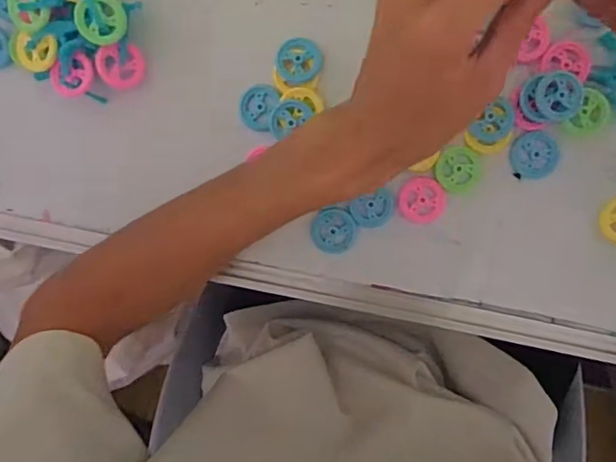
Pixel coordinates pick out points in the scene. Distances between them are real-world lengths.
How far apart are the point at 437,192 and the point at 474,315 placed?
0.296 feet

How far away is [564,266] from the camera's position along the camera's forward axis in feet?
1.160

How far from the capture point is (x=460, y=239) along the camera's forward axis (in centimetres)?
36.4

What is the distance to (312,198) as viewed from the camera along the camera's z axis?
0.951 feet

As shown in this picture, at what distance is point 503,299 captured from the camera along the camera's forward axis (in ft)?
1.199

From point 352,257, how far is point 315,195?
9.6 centimetres

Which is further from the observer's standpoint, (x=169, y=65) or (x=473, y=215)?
(x=169, y=65)

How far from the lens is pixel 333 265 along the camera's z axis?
0.376 metres

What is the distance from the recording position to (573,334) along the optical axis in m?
0.365

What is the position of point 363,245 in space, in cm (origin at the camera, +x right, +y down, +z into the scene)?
(3.8, 1.0, 37.1)

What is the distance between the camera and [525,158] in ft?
1.140

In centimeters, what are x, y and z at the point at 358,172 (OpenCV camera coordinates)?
(2.6, -3.0, 28.0)

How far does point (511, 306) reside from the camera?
1.195 ft

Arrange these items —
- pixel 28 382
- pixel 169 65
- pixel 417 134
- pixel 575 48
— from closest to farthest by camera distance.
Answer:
1. pixel 417 134
2. pixel 28 382
3. pixel 575 48
4. pixel 169 65

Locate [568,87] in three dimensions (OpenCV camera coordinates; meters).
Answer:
(0.159, -0.087, 0.329)

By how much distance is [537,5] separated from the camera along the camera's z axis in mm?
238

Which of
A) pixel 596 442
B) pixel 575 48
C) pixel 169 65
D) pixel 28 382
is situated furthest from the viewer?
pixel 596 442

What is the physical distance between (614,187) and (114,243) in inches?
12.20

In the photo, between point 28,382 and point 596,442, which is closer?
point 28,382

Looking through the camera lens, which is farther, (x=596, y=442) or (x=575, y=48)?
(x=596, y=442)

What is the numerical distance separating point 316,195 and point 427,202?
0.101m

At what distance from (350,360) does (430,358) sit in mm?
70

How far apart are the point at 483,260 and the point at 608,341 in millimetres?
102
